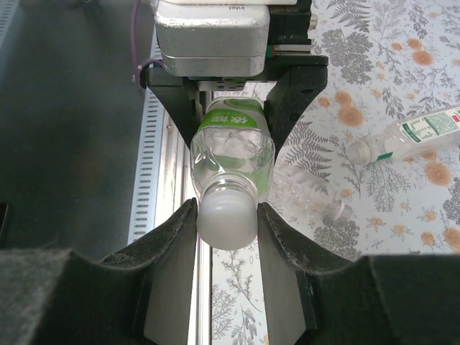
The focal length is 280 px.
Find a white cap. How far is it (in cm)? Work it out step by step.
Location: (227, 212)
Edges: (226, 189), (226, 249)
Apparent size = 249 - 189 = 60 px
Physical size ≈ 3.2 cm
Depth = focal length × physical size / apparent size = 280 × 3.2 / 60 = 14.9 cm
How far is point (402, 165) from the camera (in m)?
0.480
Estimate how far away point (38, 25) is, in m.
0.645
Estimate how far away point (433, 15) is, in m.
0.623
